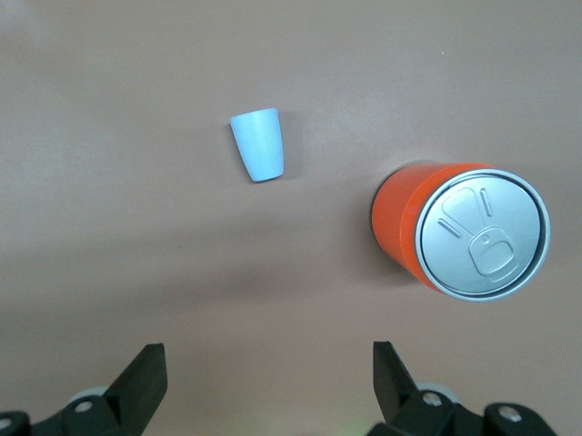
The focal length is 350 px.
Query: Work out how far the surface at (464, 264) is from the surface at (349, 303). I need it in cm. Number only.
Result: 26.1
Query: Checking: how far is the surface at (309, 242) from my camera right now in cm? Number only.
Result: 63.2
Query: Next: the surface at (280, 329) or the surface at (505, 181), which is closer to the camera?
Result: surface at (505, 181)
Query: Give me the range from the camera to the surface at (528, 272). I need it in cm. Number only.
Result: 44.0
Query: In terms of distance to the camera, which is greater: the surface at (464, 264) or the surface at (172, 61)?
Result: surface at (172, 61)
